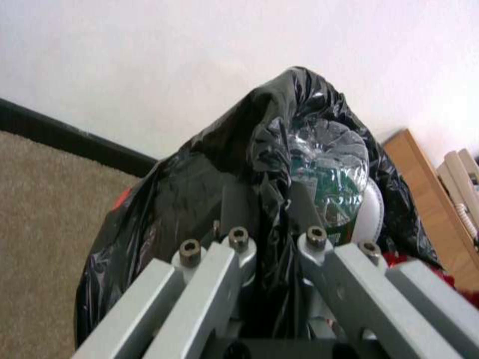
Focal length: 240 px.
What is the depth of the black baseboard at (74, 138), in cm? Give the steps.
Physical span: about 4.5 cm
Edges: (69, 152), (78, 129)
Span in pixels = sqrt((78 - 69)^2 + (152 - 129)^2) = 25 px
Depth = focal length * physical span / span in pixels = 240 * 4.5 / 25 = 43.2 cm
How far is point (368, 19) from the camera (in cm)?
38.5
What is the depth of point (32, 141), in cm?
43.3
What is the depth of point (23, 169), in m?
0.409
